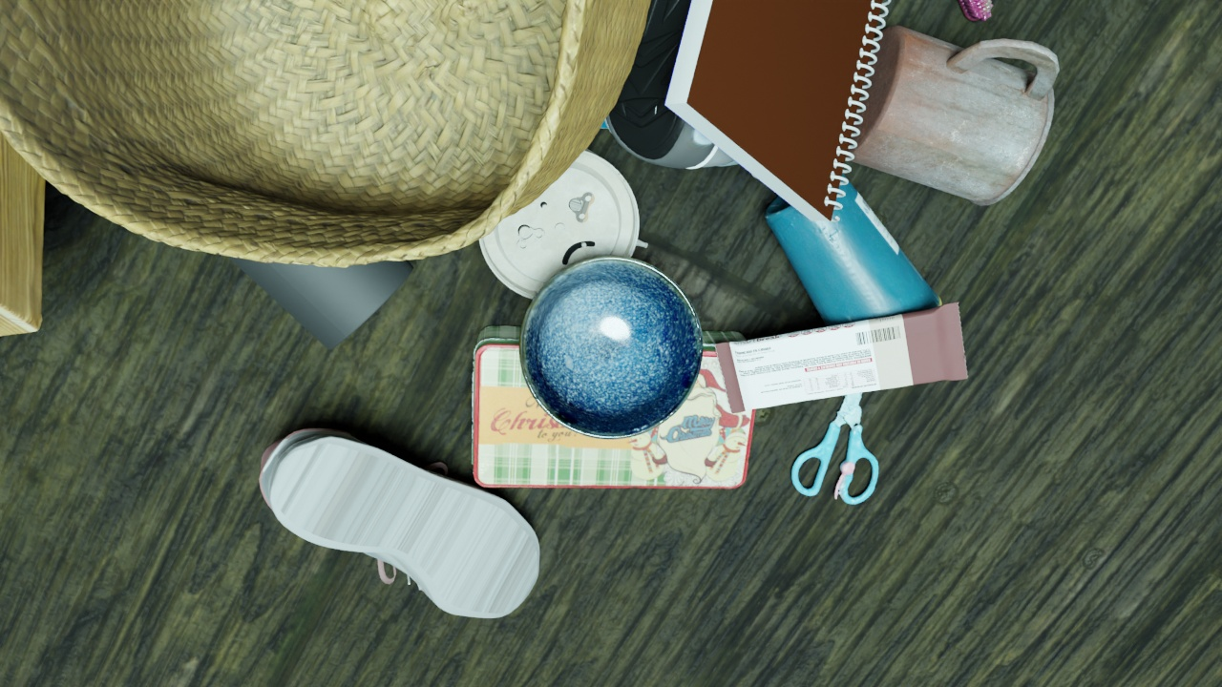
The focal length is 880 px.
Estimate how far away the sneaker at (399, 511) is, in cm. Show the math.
Edge pixels: (263, 453), (533, 587)
Actual span across the view ≈ 22.1 cm
Span in pixels = √((533 - 263)² + (587 - 453)²) = 301 px
Depth = focal length × actual span / span in pixels = 880 × 22.1 / 301 = 64.6 cm
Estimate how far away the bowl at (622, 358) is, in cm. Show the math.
Edge pixels: (519, 344), (703, 344)
Actual span across the view ≈ 11.9 cm
Span in pixels = 703 - 519 = 184 px
Depth = focal length × actual span / span in pixels = 880 × 11.9 / 184 = 56.9 cm
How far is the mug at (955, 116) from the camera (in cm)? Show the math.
Edge pixels: (869, 89), (1047, 135)
Actual span across the view ≈ 11.7 cm
Span in pixels = √((1047 - 869)² + (135 - 89)²) = 184 px
Depth = focal length × actual span / span in pixels = 880 × 11.7 / 184 = 56.0 cm
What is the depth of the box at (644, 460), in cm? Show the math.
Edge pixels: (473, 412), (754, 414)
Actual span across the view ≈ 20.6 cm
Span in pixels = √((754 - 473)² + (414 - 412)²) = 281 px
Depth = focal length × actual span / span in pixels = 880 × 20.6 / 281 = 64.5 cm
